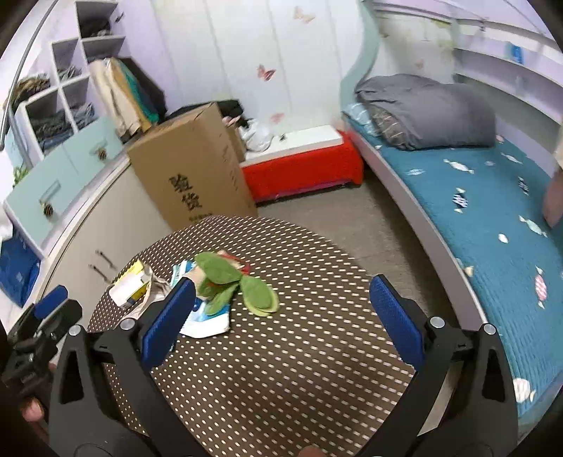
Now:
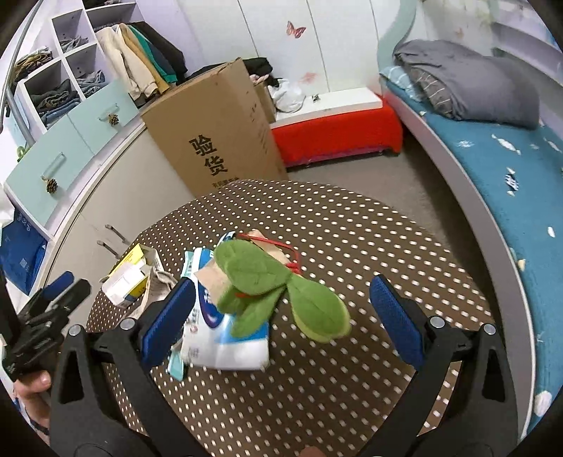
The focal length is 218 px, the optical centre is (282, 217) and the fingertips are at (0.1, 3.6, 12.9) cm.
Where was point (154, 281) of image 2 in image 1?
[154, 284]
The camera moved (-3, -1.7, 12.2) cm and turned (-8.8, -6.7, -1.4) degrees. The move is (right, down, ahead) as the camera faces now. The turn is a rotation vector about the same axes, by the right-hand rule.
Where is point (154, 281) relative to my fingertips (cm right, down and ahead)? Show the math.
In image 1: (154, 284)
Lens distortion: too large to triangulate
Depth ~ 19.4 cm
Right of the camera ~ -13.6 cm
Down from the camera ~ 6.8 cm
From the fingertips = (right, down, depth) - fingertips = (-13.6, 6.8, 19.4) - (0.1, 3.6, 12.9) = (-13.7, 3.2, 6.5) cm
Between the fingers? no
